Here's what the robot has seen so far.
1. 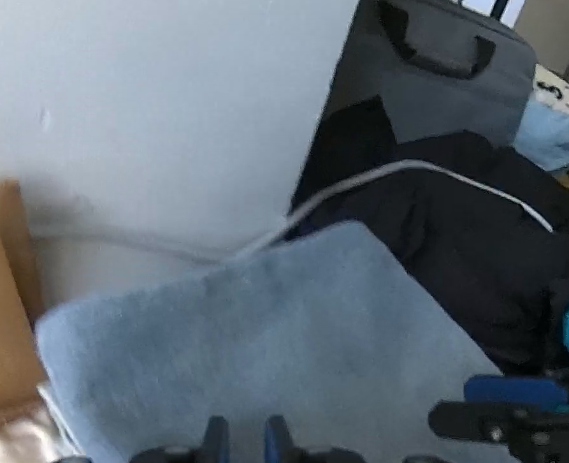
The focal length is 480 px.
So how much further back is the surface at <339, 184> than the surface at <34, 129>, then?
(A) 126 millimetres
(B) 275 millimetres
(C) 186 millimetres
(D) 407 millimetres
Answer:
(B)
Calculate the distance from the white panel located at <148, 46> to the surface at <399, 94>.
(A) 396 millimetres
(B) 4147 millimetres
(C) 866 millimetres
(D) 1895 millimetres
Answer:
(A)
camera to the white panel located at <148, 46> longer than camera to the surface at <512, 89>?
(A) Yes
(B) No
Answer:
(B)
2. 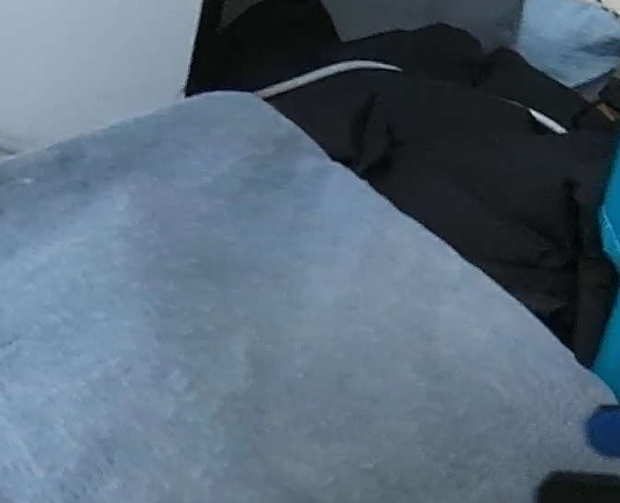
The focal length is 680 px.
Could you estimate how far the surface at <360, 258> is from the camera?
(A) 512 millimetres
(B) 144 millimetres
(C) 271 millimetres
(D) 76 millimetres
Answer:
(C)
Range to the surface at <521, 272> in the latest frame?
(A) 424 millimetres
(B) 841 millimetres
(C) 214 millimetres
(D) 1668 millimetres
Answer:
(A)
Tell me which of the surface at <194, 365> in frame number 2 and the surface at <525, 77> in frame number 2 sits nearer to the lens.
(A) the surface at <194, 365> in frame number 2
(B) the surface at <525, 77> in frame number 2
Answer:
(A)
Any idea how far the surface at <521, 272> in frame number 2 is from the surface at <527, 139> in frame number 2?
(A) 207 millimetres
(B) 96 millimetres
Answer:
(B)
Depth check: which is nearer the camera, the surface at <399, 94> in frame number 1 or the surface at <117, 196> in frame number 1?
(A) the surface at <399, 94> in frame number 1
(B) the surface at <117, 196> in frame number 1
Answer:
(B)
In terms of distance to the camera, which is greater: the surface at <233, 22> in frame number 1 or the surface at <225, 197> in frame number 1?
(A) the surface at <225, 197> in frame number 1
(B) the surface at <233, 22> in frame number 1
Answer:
(A)
